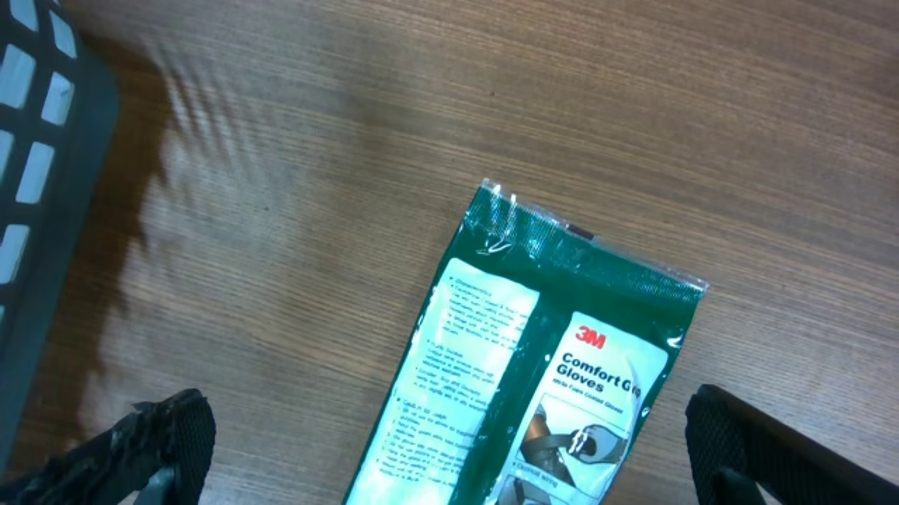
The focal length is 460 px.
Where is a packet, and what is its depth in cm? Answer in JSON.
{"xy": [554, 323], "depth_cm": 24.1}
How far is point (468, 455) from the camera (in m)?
0.24
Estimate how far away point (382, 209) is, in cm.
25.4
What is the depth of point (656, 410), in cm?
25.6
